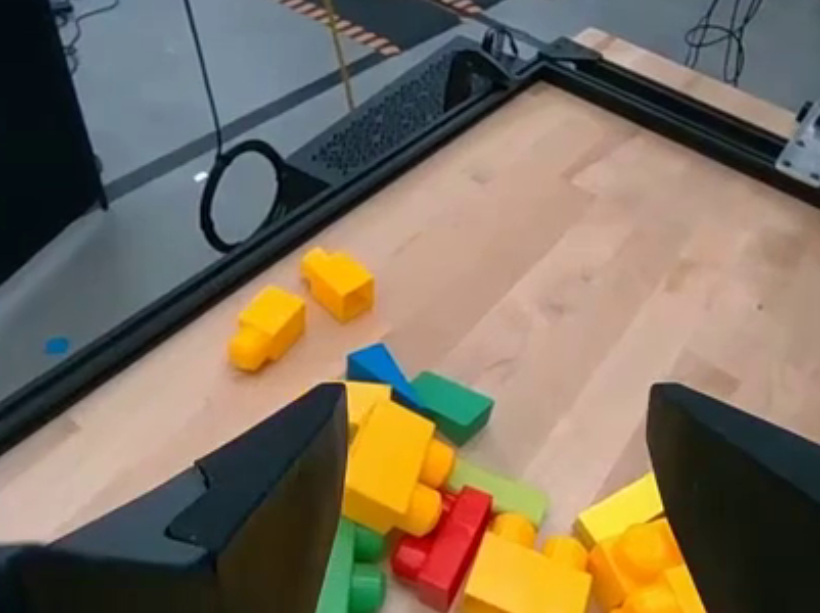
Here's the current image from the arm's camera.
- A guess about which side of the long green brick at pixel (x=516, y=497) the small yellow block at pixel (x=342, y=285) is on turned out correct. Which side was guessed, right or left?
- left
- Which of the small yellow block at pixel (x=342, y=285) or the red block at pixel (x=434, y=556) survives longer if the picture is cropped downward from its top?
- the red block
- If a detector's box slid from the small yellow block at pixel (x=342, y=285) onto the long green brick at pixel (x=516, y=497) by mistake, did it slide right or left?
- right
